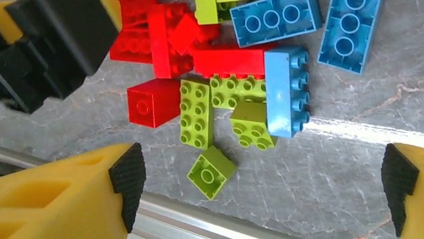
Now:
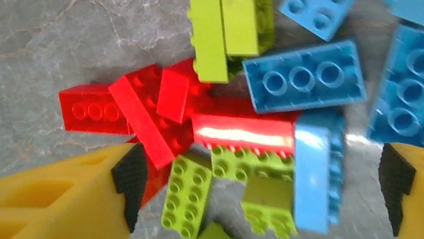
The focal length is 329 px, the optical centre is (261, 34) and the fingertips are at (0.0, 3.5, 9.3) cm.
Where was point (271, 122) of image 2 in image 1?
[248, 51]
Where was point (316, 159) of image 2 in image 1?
[281, 79]
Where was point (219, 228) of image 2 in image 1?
[219, 152]
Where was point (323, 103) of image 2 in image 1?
[287, 36]
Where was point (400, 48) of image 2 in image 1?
out of view
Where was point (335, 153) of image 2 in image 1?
[296, 75]
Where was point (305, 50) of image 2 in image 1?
out of view
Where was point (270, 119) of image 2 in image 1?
[248, 50]
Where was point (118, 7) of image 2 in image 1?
out of view
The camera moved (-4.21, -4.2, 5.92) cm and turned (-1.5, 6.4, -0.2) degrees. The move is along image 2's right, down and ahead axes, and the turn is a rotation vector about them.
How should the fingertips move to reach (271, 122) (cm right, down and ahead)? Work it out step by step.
In image 1: (248, 51)
Lens distortion: small
With the camera's turn undone = (248, 51) rotated by (1.5, -6.4, 0.2) degrees = (211, 42)
Disparity in y = 42 - 122 = -80 px
Pixels from centre = 42 - 34 = 8 px
Depth = (focal length × move down - pixels from centre × move ahead) / disparity = (329 × (-4.2) - 8 × 5.92) / (-80) = (-1381.8 - 47.36) / (-80) = -1429.16 / (-80) = 17.9 cm
Right of the camera = (x - centre x) × depth / focal length = (271 - 261) × 17.9 / 329 = 0.5 cm
Down from the camera = (y - centre y) × depth / focal length = (122 - 34) × 17.9 / 329 = 4.8 cm
From the fingertips = (right, down, depth) - fingertips = (0.5, 4.8, 17.9) - (0.0, 3.5, 9.3) = (0.5, 1.3, 8.6) cm
Between the fingers? no
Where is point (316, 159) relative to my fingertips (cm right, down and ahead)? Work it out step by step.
In image 1: (281, 79)
Lens distortion: small
With the camera's turn undone = (281, 79) rotated by (1.5, -6.4, 0.2) degrees = (244, 70)
Disparity in y = 70 - 159 = -89 px
Pixels from centre = 70 - 34 = 36 px
Depth = (focal length × move down - pixels from centre × move ahead) / disparity = (329 × (-4.2) - 36 × 5.92) / (-89) = (-1381.8 - 213.12) / (-89) = -1594.92 / (-89) = 17.9 cm
Right of the camera = (x - centre x) × depth / focal length = (316 - 261) × 17.9 / 329 = 3.0 cm
Down from the camera = (y - centre y) × depth / focal length = (159 - 34) × 17.9 / 329 = 6.8 cm
From the fingertips = (right, down, depth) - fingertips = (3.0, 6.8, 17.9) - (0.0, 3.5, 9.3) = (3.0, 3.3, 8.6) cm
Between the fingers? no
